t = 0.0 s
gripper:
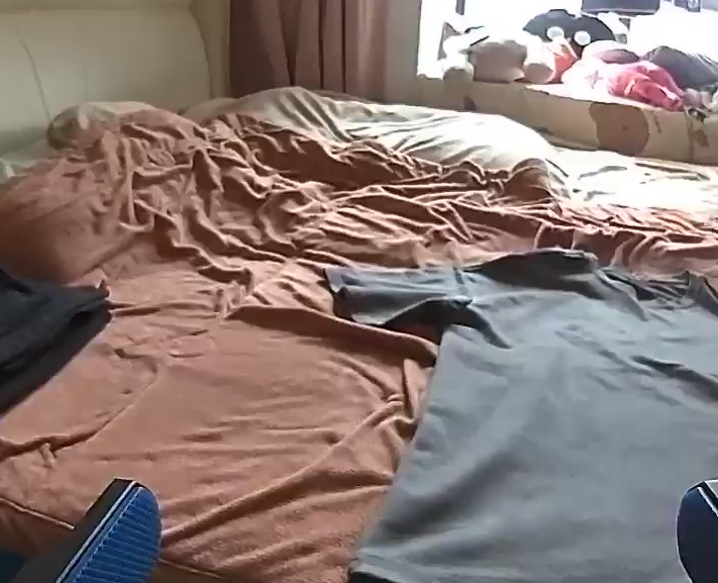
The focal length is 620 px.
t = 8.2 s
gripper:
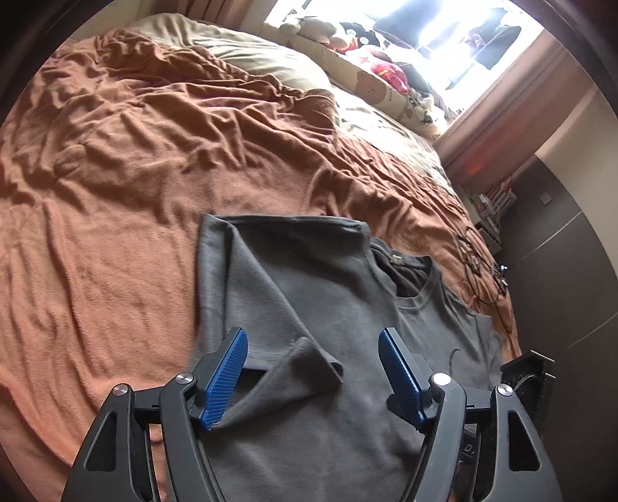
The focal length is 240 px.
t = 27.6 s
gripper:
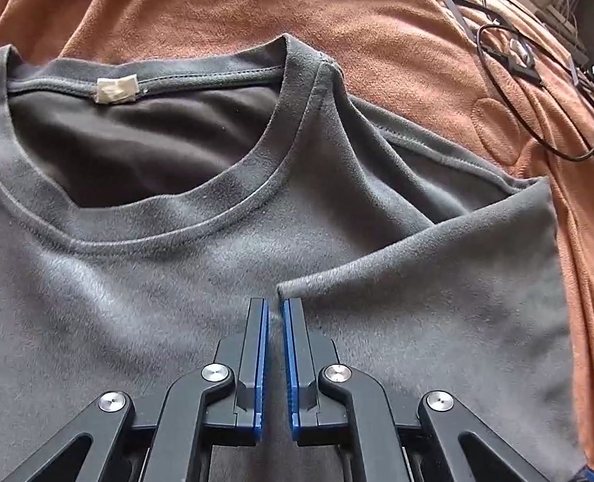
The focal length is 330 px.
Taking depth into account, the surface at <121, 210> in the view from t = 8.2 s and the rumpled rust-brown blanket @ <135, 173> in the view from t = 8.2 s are 0.05 meters apart.
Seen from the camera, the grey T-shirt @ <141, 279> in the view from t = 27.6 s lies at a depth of 0.12 meters.
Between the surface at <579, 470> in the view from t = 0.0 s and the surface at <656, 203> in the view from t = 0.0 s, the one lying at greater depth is the surface at <656, 203> in the view from t = 0.0 s.
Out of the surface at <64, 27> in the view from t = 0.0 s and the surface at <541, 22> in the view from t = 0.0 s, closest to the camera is the surface at <64, 27> in the view from t = 0.0 s.
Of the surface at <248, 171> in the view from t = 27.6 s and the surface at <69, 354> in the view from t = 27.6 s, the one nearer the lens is the surface at <69, 354> in the view from t = 27.6 s.
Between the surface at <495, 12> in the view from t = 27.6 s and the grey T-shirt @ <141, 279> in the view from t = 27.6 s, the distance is 0.41 meters.
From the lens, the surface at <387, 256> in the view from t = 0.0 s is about 0.91 meters away.
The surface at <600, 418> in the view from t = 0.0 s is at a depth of 0.52 meters.
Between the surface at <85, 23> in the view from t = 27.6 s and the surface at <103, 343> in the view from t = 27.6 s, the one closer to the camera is the surface at <103, 343> in the view from t = 27.6 s.
